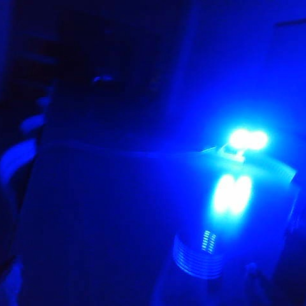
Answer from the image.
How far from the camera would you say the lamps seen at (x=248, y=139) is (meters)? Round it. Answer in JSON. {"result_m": 1.85}
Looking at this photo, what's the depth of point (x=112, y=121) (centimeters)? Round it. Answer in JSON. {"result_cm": 195}
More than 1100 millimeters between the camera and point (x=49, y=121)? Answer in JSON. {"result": true}
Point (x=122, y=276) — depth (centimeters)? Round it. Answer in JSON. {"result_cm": 59}
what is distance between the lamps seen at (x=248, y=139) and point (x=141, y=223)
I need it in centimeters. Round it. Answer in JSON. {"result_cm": 126}
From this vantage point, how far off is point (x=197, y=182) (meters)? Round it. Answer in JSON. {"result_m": 1.24}
